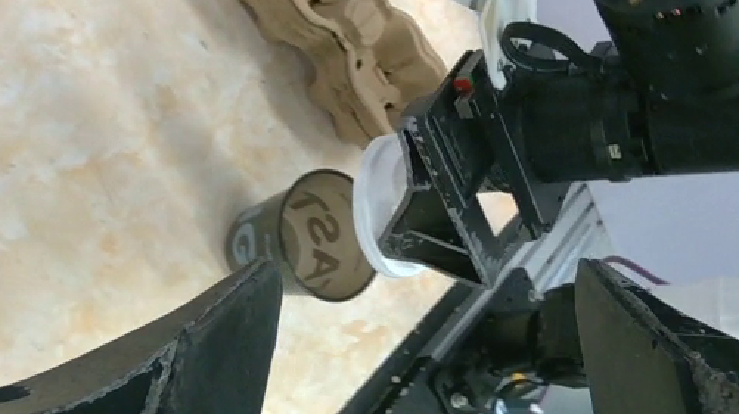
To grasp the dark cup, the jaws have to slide left.
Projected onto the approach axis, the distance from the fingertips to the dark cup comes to 16.2 cm.
